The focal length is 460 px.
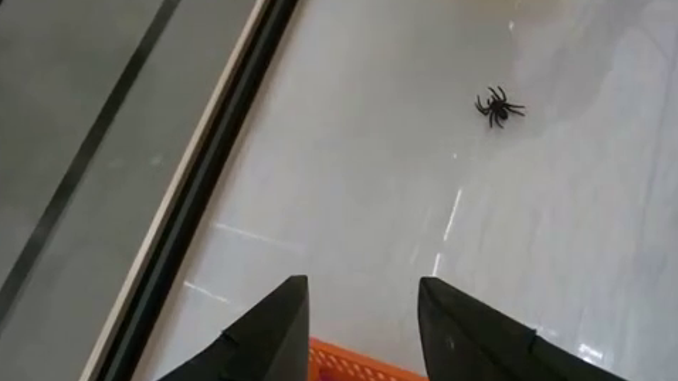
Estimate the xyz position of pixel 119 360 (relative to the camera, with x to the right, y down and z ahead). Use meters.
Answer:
(-0.155, 0.120, 0.311)

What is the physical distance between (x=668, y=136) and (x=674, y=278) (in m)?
0.094

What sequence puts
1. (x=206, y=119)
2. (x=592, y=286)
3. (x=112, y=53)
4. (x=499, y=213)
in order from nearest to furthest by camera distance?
(x=592, y=286) < (x=499, y=213) < (x=206, y=119) < (x=112, y=53)

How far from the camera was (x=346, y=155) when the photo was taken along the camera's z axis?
35.3 centimetres

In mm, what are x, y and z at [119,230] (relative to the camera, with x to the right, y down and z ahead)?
(-689, 124, 1410)

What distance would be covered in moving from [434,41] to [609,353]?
0.254m

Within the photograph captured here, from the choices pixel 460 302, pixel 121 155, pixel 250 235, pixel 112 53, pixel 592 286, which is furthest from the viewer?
pixel 112 53

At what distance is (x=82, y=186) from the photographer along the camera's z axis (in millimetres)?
1525

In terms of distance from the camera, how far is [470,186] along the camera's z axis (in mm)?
321

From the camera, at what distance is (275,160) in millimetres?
366

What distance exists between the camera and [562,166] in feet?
1.026

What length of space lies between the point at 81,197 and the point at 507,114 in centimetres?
153.1

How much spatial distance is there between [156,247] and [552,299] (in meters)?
0.275

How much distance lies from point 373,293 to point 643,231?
0.559 ft

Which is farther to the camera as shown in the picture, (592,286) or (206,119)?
(206,119)

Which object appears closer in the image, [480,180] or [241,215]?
[480,180]

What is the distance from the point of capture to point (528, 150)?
0.322 metres

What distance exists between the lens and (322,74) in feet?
1.278

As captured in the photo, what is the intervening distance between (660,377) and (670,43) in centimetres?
22.7

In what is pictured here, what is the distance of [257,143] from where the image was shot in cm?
37.6

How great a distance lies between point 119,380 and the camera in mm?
313

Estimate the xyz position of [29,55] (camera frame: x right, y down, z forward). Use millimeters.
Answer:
(-1295, -563, 1892)
